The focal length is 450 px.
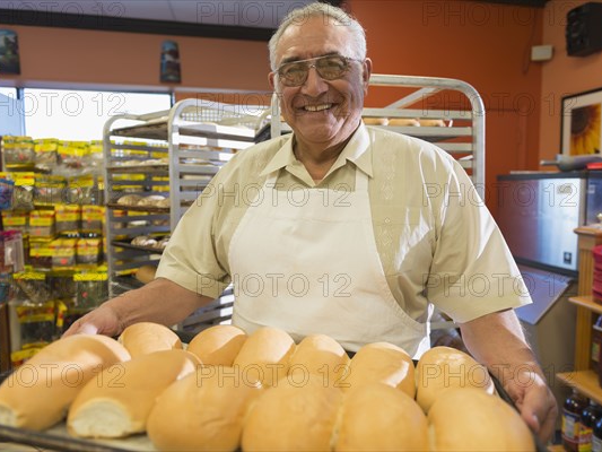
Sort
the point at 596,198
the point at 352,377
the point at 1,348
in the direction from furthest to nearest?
1. the point at 1,348
2. the point at 596,198
3. the point at 352,377

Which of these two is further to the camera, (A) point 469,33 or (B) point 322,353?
(A) point 469,33

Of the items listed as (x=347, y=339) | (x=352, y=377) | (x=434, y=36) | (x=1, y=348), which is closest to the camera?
(x=352, y=377)

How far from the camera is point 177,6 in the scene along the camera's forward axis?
512cm

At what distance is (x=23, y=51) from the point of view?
5.38 m

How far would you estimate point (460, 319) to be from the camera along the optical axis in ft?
4.10

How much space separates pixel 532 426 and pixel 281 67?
113 cm

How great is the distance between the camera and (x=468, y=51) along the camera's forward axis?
4205 mm

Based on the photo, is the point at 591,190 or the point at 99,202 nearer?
the point at 591,190

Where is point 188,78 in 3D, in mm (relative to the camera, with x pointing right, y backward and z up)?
(-1460, -5814, 1907)

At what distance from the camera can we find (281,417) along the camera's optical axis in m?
0.59

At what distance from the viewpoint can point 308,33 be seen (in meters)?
1.31

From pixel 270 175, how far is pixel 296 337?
54cm

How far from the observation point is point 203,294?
5.01ft

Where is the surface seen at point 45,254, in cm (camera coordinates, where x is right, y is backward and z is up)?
(-207, -366, -23)

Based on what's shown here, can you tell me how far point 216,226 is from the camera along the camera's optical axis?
153 cm

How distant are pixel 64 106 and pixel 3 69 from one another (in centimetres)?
175

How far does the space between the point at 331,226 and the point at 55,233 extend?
326 cm

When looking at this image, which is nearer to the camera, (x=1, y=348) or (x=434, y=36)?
(x=1, y=348)

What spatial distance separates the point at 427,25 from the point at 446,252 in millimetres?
3452

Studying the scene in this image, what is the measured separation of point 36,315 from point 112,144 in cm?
160

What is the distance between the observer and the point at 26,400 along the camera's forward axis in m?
0.63

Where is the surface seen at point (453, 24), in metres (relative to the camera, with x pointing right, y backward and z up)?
(1.43, -4.16, 1.88)
